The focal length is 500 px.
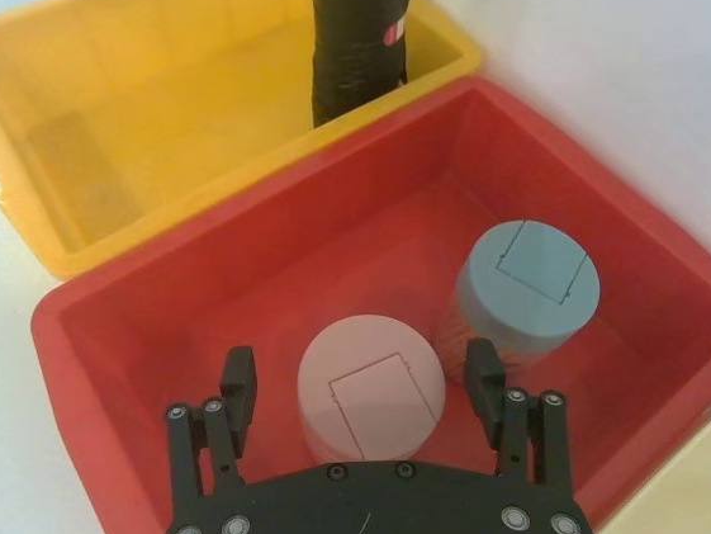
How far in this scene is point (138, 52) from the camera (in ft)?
1.035

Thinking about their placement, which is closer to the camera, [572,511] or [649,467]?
[572,511]

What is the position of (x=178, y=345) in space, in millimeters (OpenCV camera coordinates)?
(-89, 40, 248)

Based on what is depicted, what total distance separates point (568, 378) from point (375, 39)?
0.189 meters

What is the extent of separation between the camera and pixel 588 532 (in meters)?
0.102

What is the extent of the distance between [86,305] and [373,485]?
0.455 feet

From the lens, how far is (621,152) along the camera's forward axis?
0.237 m

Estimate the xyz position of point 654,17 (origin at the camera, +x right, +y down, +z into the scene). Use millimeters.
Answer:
(119, -99, 199)

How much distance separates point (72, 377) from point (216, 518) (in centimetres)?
9.8

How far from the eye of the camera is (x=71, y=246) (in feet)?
0.676

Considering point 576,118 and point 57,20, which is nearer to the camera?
point 576,118

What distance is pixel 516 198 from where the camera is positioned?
0.880 feet

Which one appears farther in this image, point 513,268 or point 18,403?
point 18,403

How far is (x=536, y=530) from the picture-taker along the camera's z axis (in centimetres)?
10.1

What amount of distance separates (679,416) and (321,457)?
12.9cm

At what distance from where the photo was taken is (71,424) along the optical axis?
165mm

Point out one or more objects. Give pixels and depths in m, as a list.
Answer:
- pink-lidded can [370, 386]: 0.163 m
- blue-lidded can [527, 277]: 0.186 m

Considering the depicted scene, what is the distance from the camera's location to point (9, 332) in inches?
9.82
